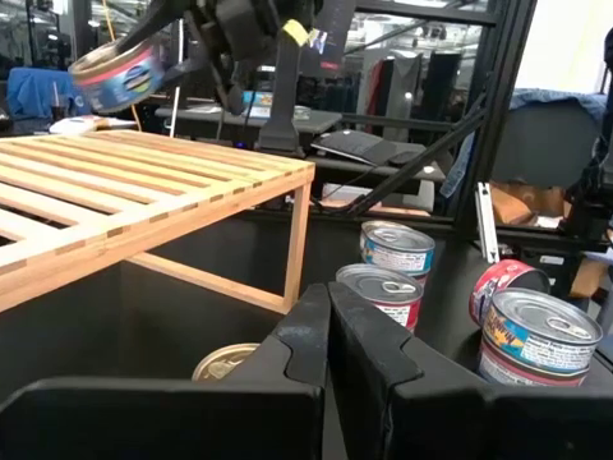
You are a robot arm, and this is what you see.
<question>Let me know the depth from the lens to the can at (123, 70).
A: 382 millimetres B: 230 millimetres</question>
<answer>A</answer>
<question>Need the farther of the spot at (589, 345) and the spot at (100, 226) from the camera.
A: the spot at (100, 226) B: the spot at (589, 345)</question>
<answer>B</answer>
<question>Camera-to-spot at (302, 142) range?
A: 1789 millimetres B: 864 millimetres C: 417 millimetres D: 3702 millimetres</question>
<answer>B</answer>
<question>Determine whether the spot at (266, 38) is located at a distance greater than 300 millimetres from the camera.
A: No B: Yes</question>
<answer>B</answer>
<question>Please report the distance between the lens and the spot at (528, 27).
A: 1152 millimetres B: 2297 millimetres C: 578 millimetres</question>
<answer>C</answer>
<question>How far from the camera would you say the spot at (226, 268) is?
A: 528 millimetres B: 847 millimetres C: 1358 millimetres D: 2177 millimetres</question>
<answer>A</answer>
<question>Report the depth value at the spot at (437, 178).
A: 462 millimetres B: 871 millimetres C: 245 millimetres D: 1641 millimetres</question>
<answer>B</answer>
